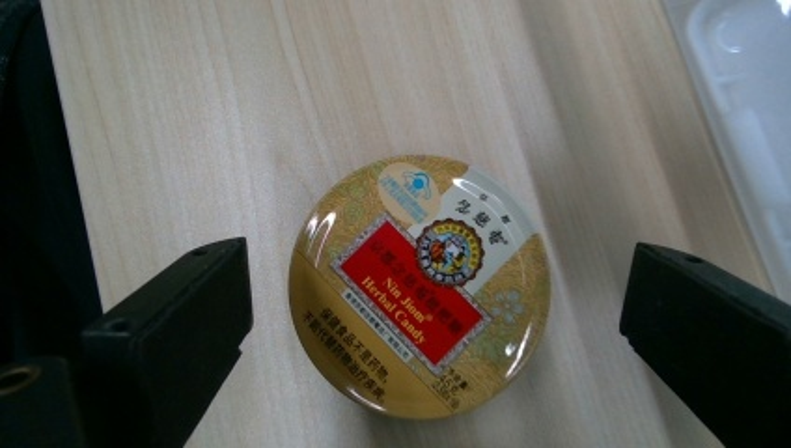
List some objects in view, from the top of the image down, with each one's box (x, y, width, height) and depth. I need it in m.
- clear plastic tray: [664, 0, 127, 302]; 0.084 m
- round gold candy tin: [289, 157, 261, 261]; 0.108 m

